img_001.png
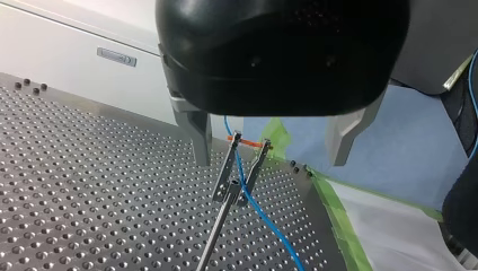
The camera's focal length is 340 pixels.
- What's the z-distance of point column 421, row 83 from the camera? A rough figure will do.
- 1159 millimetres
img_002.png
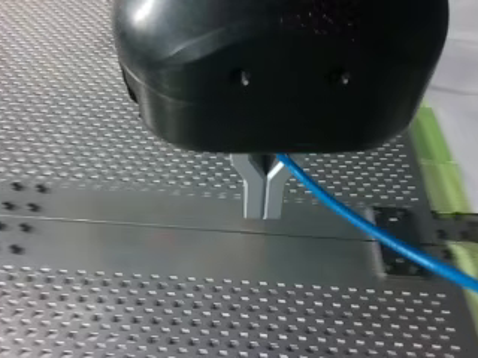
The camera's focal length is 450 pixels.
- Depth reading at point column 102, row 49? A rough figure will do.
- 780 millimetres
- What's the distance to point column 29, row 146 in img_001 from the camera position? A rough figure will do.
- 455 millimetres
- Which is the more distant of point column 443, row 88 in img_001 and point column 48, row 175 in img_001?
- point column 443, row 88 in img_001
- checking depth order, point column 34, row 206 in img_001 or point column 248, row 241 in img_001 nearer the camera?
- point column 34, row 206 in img_001
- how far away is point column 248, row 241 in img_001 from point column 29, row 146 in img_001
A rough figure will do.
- 314 millimetres
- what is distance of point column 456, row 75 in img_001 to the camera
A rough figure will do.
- 1106 millimetres
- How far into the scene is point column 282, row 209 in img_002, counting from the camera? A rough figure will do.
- 576 millimetres
